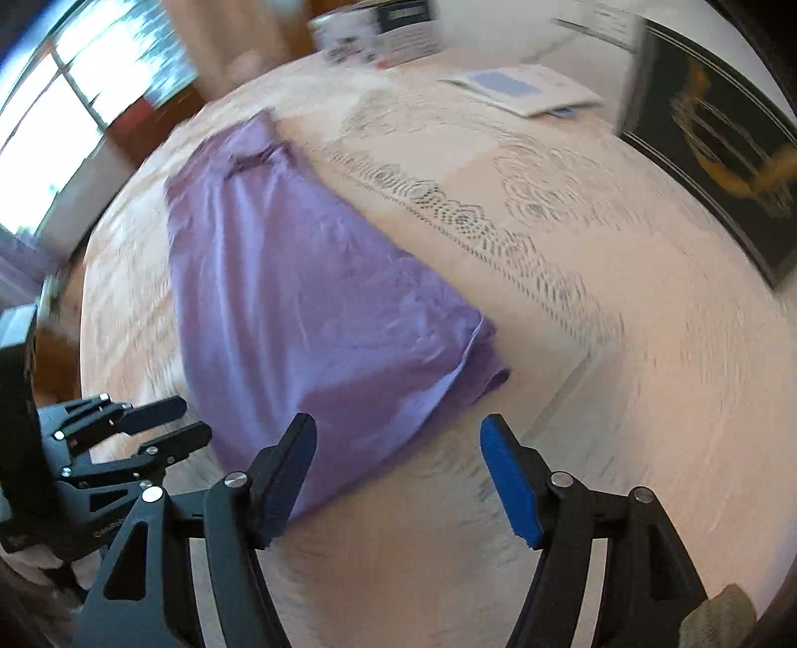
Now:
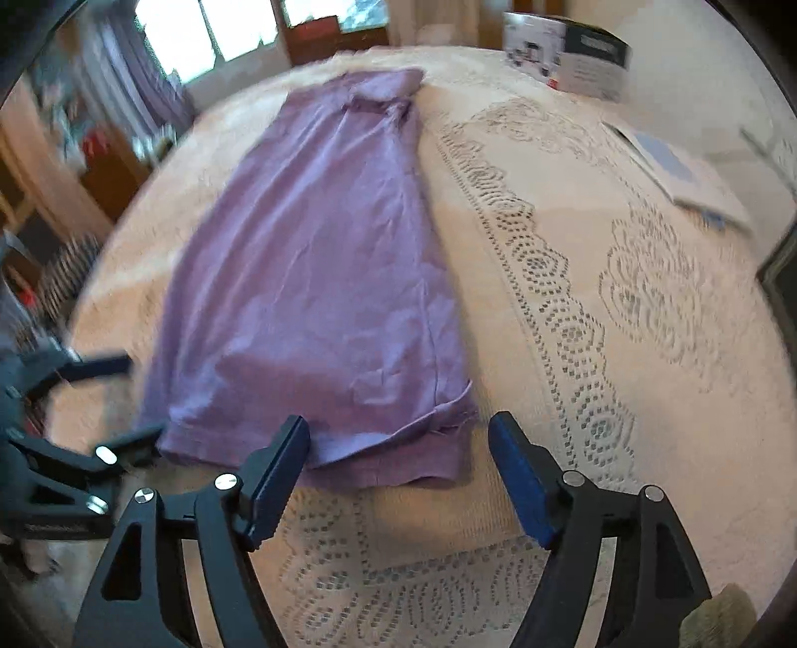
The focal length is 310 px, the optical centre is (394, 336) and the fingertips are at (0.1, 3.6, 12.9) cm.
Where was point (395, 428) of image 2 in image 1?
[456, 365]
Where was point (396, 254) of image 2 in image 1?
[373, 264]
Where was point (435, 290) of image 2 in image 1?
[418, 270]
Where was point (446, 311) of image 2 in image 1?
[434, 279]
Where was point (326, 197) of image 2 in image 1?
[283, 251]
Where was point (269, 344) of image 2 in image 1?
[330, 370]
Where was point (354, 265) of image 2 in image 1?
[348, 287]
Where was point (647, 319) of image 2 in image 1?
[552, 214]
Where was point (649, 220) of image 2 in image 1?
[516, 144]
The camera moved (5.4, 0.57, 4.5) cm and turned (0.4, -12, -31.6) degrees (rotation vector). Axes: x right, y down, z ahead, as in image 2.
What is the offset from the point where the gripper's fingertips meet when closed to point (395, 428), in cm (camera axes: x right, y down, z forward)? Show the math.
Match in image 1: (456, 365)
Lens distortion: small
Corrected for the turn = (456, 365) rotated by (-0.4, 12, 31.6) degrees = (497, 417)
Disparity in x = 497 - 395 = 102 px
Pixels from centre = 497 - 394 = 103 px
Depth = (focal length * move right - pixels from centre * move ahead) / disparity = (310 * 5.4 - 103 * 4.5) / 102 = (1674 - 463.5) / 102 = 1210.5 / 102 = 11.9 cm
Right of the camera: about 0.0 cm
Down from the camera: about 3.7 cm
Offset = (right, down, depth) - fingertips = (0.0, 3.7, 11.9) - (0.1, 3.6, 12.9) = (-0.1, 0.1, -1.0) cm
Between the fingers? yes
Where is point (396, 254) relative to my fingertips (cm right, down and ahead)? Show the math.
Match in image 1: (373, 264)
Lens distortion: small
Corrected for the turn = (373, 264) rotated by (-0.4, 12, 31.6) degrees = (476, 282)
Disparity in x = 476 - 396 = 80 px
Pixels from centre = 476 - 394 = 82 px
Depth = (focal length * move right - pixels from centre * move ahead) / disparity = (310 * 5.4 - 82 * 4.5) / 80 = (1674 - 369) / 80 = 1305 / 80 = 16.3 cm
Right of the camera = (x - centre x) * depth / focal length = (396 - 394) * 16.3 / 310 = 0.1 cm
Down from the camera = (y - centre y) * depth / focal length = (254 - 336) * 16.3 / 310 = -4.3 cm
Offset = (right, down, depth) - fingertips = (0.1, -4.3, 16.3) - (0.1, 3.6, 12.9) = (0.0, -7.9, 3.4) cm
Between the fingers? no
